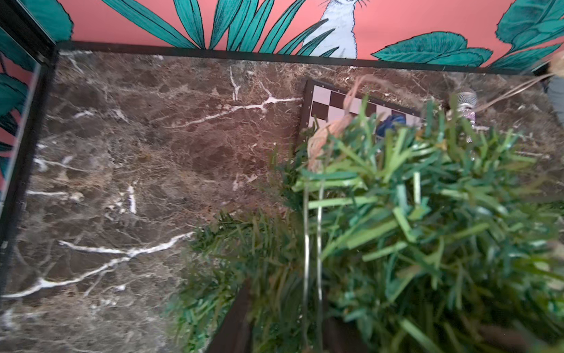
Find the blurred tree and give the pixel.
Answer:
(424,227)

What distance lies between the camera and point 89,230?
32.2cm

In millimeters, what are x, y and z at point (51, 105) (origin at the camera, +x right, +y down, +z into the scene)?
(-358, -104, 355)

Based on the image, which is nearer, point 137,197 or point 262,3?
point 137,197

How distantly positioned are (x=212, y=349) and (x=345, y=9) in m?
0.51

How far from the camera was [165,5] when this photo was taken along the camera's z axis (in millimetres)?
368

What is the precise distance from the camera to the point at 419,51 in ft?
1.75

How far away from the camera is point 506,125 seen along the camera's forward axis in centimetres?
53.2

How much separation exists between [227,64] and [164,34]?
12.4cm

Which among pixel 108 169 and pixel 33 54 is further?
pixel 33 54

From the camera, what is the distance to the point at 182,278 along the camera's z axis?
1.073 ft

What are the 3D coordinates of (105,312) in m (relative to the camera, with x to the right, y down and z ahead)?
(-0.221, 0.158, 0.303)

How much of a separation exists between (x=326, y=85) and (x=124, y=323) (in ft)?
1.50

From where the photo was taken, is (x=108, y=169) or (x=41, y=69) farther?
(x=41, y=69)

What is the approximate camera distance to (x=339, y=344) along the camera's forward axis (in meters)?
0.07

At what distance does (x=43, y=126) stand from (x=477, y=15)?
0.82 m

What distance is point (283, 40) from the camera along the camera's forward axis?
0.46m

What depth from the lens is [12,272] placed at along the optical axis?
0.971 ft
